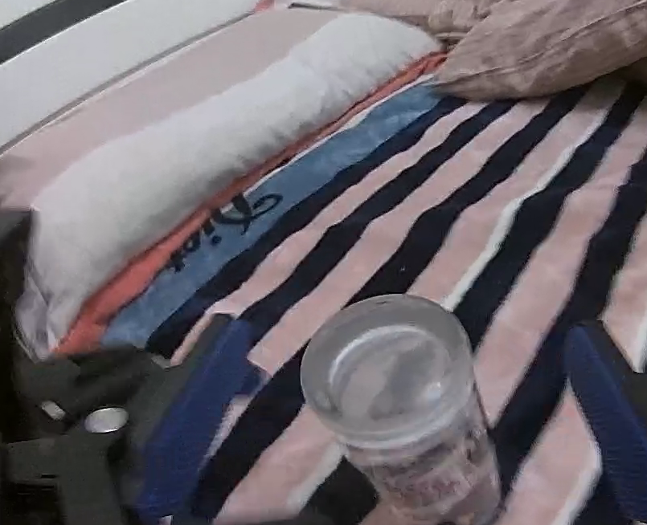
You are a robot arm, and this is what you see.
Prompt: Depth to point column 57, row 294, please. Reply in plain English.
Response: Point column 57, row 294 appears at a camera distance of 39.2 centimetres.

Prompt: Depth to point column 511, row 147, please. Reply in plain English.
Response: Point column 511, row 147 appears at a camera distance of 47.6 centimetres.

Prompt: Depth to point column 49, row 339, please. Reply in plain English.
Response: Point column 49, row 339 appears at a camera distance of 39.1 centimetres.

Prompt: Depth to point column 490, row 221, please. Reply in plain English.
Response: Point column 490, row 221 appears at a camera distance of 38.4 centimetres.

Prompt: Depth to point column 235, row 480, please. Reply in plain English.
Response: Point column 235, row 480 appears at a camera distance of 28.8 centimetres.

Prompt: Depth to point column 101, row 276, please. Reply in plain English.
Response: Point column 101, row 276 appears at a camera distance of 41.1 centimetres.

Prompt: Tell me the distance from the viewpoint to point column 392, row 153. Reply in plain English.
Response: Along the camera's viewing axis, point column 392, row 153 is 52.6 centimetres out.

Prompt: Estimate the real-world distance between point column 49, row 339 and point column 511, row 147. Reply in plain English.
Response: Measured in 3D, the distance from point column 49, row 339 to point column 511, row 147 is 48.8 centimetres.

